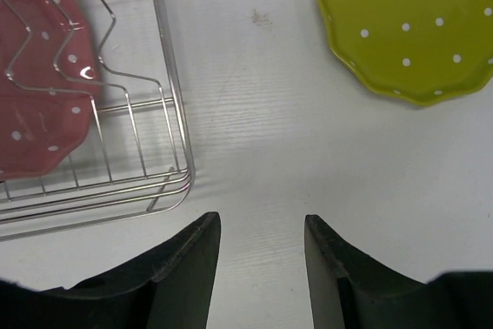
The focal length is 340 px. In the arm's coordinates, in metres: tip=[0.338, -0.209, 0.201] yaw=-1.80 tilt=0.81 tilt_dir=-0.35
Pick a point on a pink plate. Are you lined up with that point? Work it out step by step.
Pink plate: at (35, 98)
Going straight down, the gripper lands at: (246, 184)
Gap right in the image ≈ -0.159 m
Gap up in the image ≈ 0.071 m
Image right, in the arm's axes = (cos(yaw), sin(yaw)) = (cos(-1.80), sin(-1.80)) = (-0.227, -0.974)
Image up, in the arm's axes = (-sin(yaw), cos(yaw)) = (0.974, -0.227)
Move = gap right * image right + gap up * image up = -0.159 * (-0.227, -0.974) + 0.071 * (0.974, -0.227) = (0.105, 0.139) m
New position = tip + move = (0.338, -0.209) + (0.105, 0.139) = (0.443, -0.070) m
Length of the move = sqrt(0.105^2 + 0.139^2) = 0.174 m
Lined up (within 0.02 m)? 0.174 >= 0.02, so no
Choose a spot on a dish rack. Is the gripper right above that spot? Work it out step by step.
Dish rack: at (174, 116)
Going straight down, the gripper lands at: (246, 184)
Gap right in the image ≈ -0.068 m
Gap up in the image ≈ 0.065 m
Image right, in the arm's axes = (cos(yaw), sin(yaw)) = (cos(-1.80), sin(-1.80)) = (-0.227, -0.974)
Image up, in the arm's axes = (-sin(yaw), cos(yaw)) = (0.974, -0.227)
Move = gap right * image right + gap up * image up = -0.068 * (-0.227, -0.974) + 0.065 * (0.974, -0.227) = (0.079, 0.051) m
New position = tip + move = (0.338, -0.209) + (0.079, 0.051) = (0.417, -0.158) m
Length of the move = sqrt(0.079^2 + 0.051^2) = 0.094 m
Lined up (within 0.02 m)? 0.094 >= 0.02, so no
